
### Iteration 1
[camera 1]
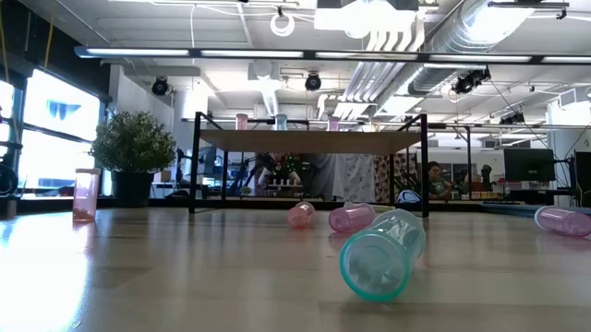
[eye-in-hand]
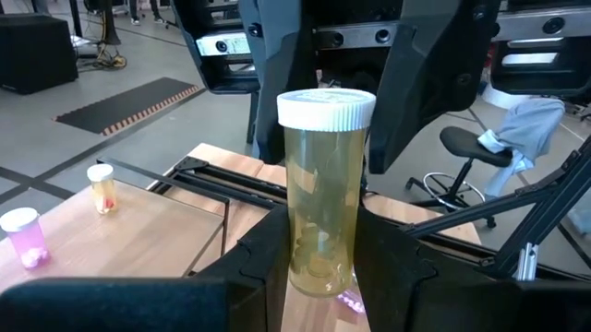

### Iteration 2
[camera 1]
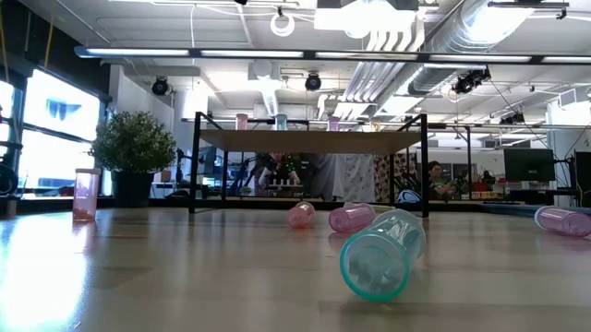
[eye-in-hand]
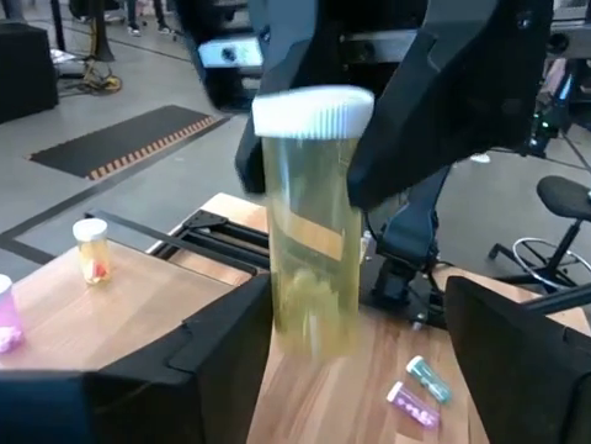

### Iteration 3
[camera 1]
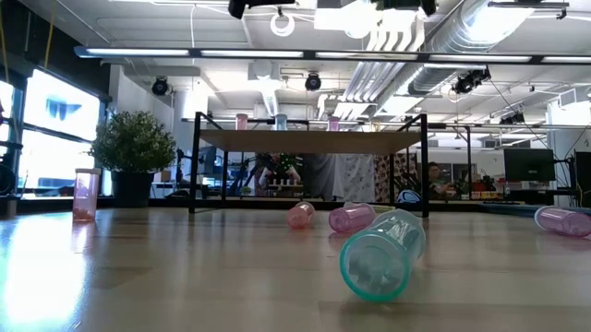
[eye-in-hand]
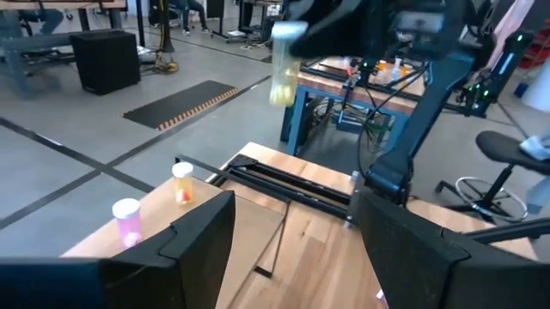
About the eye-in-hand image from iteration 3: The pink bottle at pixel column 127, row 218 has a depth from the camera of twelve inches.
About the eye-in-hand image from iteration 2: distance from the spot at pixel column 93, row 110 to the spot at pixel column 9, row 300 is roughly one hundred thirty-nine inches
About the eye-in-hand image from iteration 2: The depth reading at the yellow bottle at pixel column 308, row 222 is four inches.
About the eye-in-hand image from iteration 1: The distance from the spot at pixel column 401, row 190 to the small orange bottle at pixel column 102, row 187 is eighty-six inches.
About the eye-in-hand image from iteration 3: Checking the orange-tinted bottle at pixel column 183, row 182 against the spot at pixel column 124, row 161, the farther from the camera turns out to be the spot at pixel column 124, row 161.
